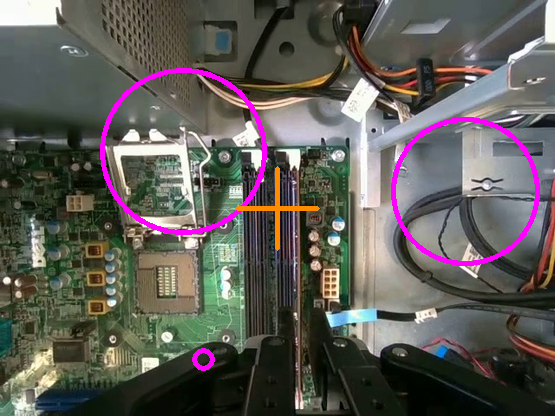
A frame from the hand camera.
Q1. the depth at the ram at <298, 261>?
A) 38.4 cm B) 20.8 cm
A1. B)

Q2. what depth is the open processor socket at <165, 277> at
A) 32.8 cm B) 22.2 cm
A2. B)

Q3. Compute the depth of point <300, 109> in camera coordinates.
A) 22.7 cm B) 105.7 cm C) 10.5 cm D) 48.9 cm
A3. A)

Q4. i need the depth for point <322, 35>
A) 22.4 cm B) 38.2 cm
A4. A)

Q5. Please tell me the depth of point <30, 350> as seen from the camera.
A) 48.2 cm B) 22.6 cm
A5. B)

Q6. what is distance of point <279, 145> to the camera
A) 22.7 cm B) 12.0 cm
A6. A)

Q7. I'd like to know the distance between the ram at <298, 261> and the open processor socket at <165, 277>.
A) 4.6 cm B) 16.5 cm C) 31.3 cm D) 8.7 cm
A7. D)

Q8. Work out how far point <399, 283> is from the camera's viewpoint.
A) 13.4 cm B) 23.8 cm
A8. B)

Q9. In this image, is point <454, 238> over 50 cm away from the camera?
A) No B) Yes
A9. A)

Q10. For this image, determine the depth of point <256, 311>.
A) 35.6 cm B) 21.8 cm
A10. B)

